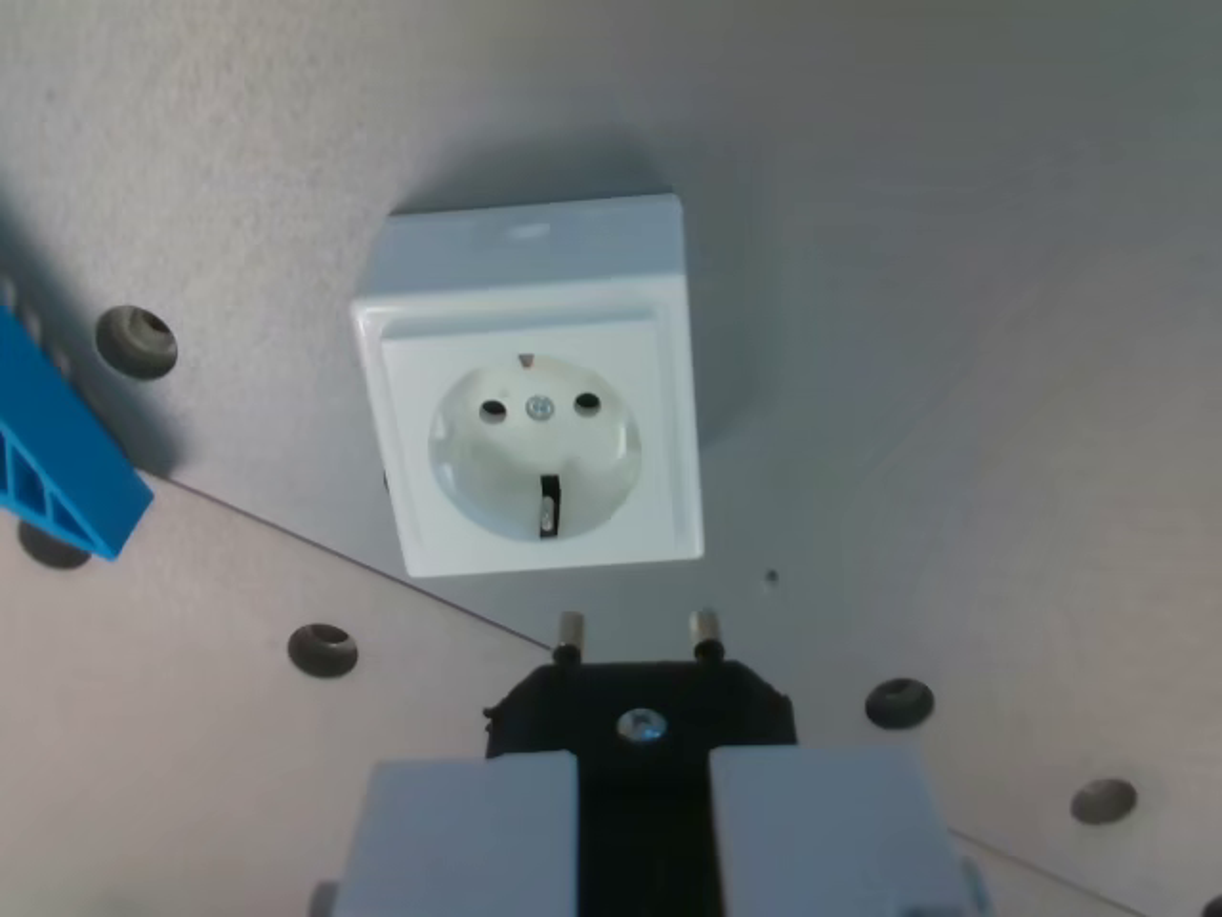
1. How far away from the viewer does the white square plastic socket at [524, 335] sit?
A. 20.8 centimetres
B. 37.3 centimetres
A
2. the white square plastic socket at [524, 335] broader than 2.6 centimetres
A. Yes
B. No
A
